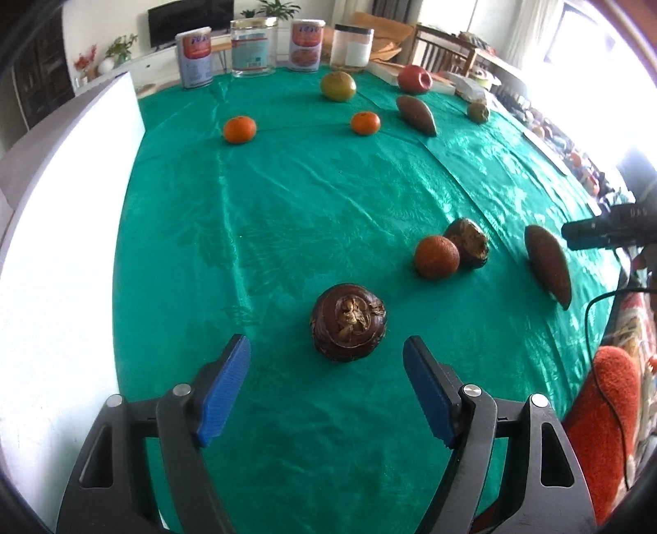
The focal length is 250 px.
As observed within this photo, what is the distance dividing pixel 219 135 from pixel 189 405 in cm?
27.4

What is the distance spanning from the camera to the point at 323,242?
0.585ft

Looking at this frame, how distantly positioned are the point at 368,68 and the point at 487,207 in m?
0.46

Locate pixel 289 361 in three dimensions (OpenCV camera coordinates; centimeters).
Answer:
(-2.0, 5.0, 13.4)

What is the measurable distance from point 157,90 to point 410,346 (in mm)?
620

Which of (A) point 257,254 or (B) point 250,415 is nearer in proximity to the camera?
(B) point 250,415

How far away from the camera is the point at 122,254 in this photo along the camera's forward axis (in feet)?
0.50

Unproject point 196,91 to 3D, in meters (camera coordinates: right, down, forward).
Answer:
(-0.227, -0.315, 0.317)

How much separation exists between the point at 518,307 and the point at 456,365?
91 millimetres

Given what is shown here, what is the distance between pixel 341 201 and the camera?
201 mm

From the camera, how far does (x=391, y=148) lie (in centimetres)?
26.0

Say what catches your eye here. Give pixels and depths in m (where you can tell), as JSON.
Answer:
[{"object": "sweet potato", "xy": [548, 265]}, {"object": "small greenish fruit", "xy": [477, 112], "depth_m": 0.359}, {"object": "white panel", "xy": [62, 230]}, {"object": "yellow-green fruit", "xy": [338, 85], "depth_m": 0.287}, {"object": "red apple", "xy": [415, 78], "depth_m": 0.354}, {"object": "green tablecloth", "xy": [288, 214], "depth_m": 0.188}]

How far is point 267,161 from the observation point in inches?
8.64

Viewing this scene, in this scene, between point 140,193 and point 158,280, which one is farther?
point 140,193

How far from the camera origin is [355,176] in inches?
8.72

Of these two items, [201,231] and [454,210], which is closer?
[201,231]

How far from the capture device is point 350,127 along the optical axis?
273mm

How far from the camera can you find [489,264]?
189mm
